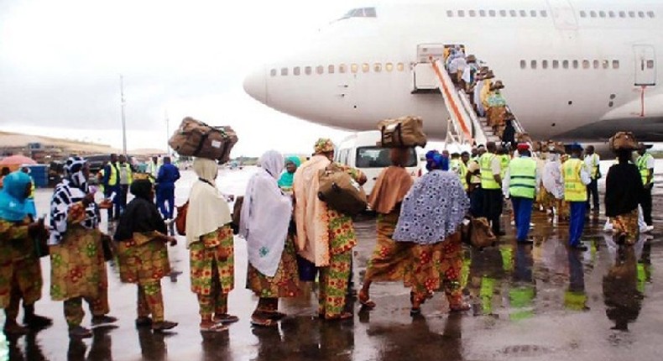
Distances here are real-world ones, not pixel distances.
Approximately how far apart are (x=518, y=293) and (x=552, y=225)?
614 centimetres

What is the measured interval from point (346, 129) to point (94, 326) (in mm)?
13573

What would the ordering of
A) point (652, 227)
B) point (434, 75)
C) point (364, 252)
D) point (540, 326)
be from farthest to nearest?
1. point (434, 75)
2. point (652, 227)
3. point (364, 252)
4. point (540, 326)

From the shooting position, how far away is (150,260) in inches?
226

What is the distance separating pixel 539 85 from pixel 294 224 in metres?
14.2

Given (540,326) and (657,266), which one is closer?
(540,326)

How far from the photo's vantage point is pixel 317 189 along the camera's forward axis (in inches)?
232

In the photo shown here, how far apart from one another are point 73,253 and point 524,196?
660 centimetres

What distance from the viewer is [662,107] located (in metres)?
19.0

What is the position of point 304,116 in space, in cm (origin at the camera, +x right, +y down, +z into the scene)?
(-75, -176, 1836)

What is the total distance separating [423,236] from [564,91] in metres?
14.3

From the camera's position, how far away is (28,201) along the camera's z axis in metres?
6.00

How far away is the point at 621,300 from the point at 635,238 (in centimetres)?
380

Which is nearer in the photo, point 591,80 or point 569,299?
point 569,299

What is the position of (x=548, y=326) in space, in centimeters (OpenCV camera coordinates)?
(177, 120, 546)

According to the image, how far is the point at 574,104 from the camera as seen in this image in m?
19.0

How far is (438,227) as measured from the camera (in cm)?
596

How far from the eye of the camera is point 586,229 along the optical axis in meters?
11.7

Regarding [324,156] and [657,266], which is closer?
[324,156]

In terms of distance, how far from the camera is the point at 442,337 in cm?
534

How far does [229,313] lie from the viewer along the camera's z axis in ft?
20.9

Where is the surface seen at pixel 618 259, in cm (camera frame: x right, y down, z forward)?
(364, 101, 849)

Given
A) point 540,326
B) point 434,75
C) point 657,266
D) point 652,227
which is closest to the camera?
point 540,326
